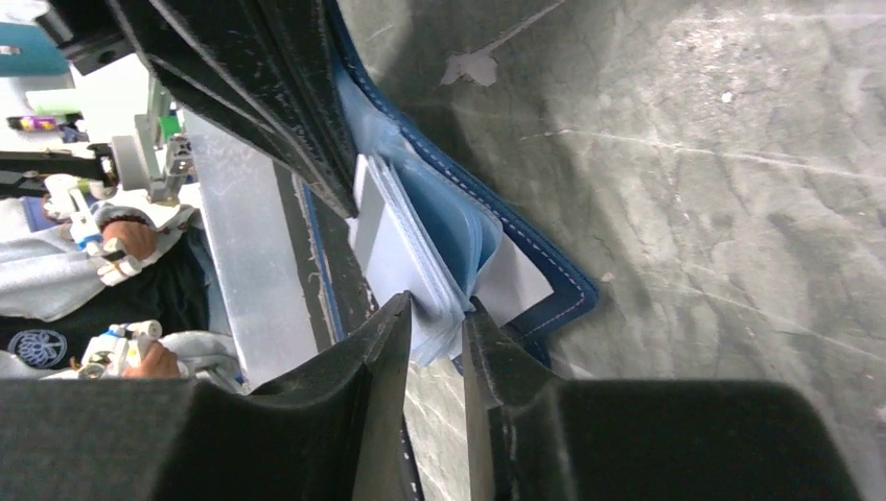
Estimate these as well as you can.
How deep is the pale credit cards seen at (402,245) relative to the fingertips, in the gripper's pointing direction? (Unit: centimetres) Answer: Estimated 0.8 cm.
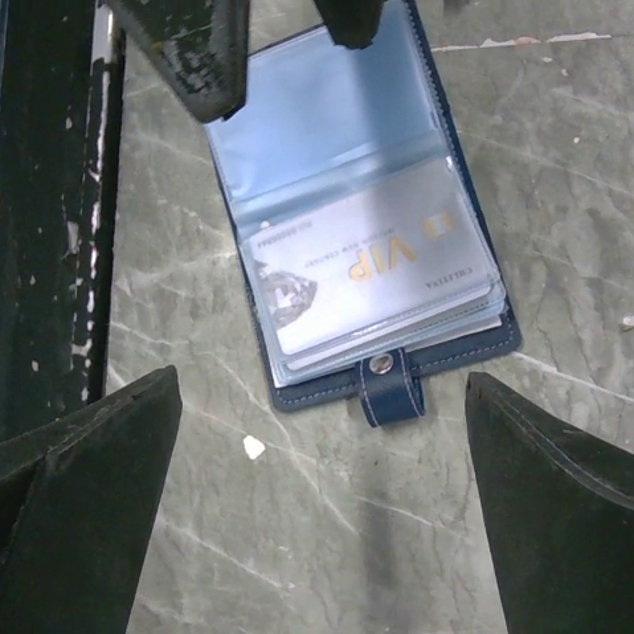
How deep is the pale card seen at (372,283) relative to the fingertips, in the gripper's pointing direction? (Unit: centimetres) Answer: Estimated 7.3 cm.
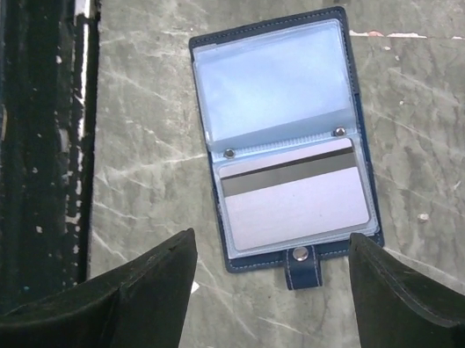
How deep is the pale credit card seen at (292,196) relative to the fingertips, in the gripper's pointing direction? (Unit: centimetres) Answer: Estimated 7.1 cm.
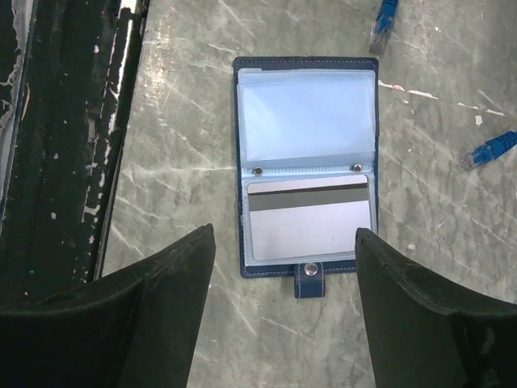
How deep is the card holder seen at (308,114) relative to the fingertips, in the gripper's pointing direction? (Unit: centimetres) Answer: Estimated 11.4 cm.
